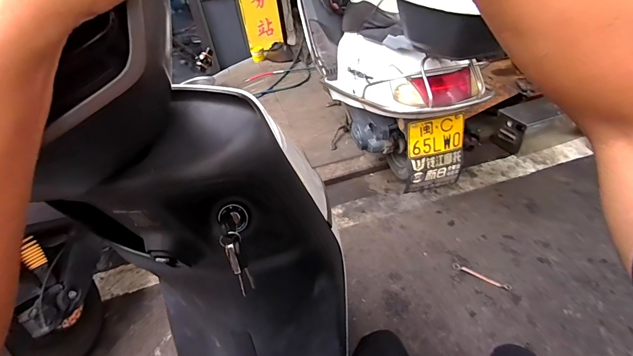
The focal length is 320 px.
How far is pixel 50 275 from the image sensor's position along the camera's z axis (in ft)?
3.100

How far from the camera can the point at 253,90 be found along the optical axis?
2.348m

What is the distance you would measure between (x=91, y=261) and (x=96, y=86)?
1.083 metres

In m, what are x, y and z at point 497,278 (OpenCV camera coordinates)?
(0.618, 0.344, 1.112)

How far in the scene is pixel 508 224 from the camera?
128.3 centimetres

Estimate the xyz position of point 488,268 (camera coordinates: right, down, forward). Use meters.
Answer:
(0.604, 0.318, 1.139)

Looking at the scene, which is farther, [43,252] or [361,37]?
[361,37]

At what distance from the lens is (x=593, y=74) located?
211 mm

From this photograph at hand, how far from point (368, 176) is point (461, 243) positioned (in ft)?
1.812

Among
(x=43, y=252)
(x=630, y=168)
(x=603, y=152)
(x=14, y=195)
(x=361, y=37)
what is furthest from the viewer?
(x=361, y=37)

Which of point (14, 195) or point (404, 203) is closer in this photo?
point (14, 195)

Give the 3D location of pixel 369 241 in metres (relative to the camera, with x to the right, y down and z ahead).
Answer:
(0.214, 0.256, 1.304)

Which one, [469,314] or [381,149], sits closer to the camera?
[469,314]

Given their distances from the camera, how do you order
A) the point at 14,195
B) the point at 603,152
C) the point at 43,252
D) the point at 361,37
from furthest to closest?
the point at 361,37 → the point at 43,252 → the point at 603,152 → the point at 14,195

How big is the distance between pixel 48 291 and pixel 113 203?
0.864 m

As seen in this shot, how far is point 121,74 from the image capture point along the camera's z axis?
242 mm

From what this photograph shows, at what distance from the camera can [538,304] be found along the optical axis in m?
1.028

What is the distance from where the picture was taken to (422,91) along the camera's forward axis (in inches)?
40.25

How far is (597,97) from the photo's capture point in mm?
222

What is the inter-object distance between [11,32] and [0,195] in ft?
0.284

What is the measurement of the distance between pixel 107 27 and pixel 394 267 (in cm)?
115.3

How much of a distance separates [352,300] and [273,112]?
1454 mm

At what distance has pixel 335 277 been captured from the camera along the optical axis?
1.958 feet
